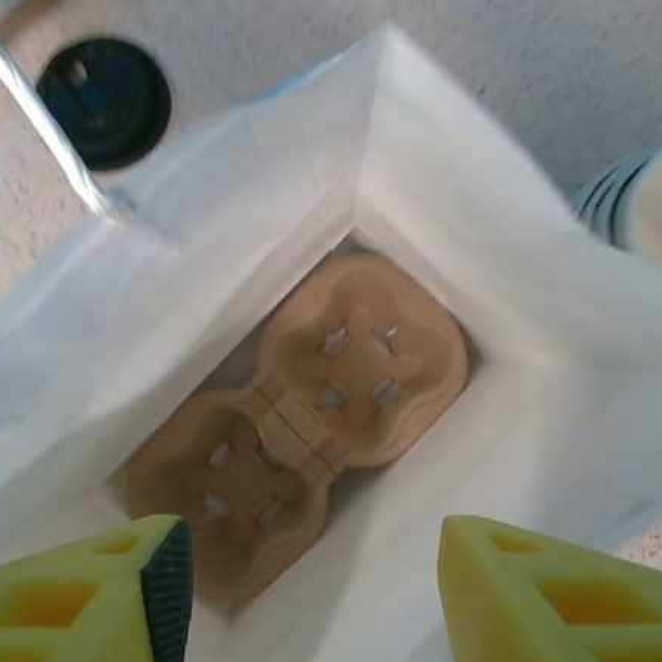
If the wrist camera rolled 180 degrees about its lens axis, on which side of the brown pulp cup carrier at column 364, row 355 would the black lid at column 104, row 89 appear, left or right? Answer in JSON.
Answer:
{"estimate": "right"}
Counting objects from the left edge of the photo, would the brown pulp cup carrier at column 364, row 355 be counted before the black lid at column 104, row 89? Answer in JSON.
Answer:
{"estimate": "no"}
